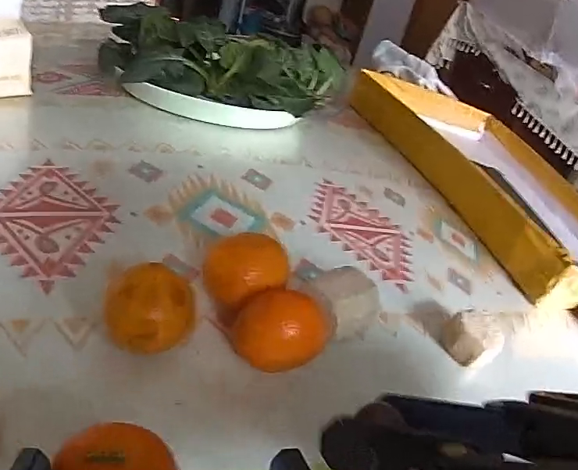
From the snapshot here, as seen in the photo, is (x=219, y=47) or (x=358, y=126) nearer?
(x=219, y=47)

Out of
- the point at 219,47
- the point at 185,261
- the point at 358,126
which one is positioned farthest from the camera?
the point at 358,126

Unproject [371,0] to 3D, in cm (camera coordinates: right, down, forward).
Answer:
(66.3, -164.8, 308.5)

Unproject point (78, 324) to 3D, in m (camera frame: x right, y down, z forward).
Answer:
(-0.080, 0.033, 0.168)

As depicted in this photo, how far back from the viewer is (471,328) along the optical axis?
0.229 metres

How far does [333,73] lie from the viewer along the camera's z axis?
408 mm

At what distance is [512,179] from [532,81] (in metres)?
1.141

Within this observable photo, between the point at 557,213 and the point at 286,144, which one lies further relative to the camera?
the point at 557,213

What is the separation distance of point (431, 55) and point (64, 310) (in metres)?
1.957

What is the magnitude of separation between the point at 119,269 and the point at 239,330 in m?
0.066

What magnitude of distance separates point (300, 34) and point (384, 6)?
3.191ft

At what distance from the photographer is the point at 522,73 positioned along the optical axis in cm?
144.6

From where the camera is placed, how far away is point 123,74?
33.5 centimetres

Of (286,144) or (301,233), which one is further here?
(286,144)

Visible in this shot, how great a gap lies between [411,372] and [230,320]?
0.291ft

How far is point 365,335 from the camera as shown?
22.2 cm

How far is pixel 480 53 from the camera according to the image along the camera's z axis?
1.602 metres

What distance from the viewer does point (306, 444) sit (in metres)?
0.162

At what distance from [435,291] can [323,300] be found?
0.113 m

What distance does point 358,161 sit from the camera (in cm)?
39.3

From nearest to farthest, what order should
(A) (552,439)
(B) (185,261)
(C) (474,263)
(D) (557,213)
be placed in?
(A) (552,439) < (B) (185,261) < (C) (474,263) < (D) (557,213)

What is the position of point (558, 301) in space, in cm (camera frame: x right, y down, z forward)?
(20.4, 3.6, 31.7)

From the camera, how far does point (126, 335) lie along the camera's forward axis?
0.504 feet
